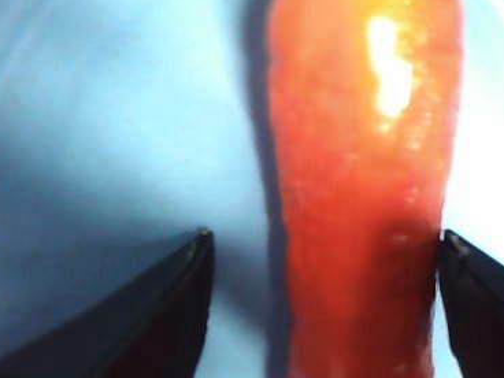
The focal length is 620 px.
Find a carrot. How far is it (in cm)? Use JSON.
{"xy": [366, 22], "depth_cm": 11.5}
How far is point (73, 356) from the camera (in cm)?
8.3
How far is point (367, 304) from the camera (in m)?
0.122
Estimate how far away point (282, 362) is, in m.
0.143
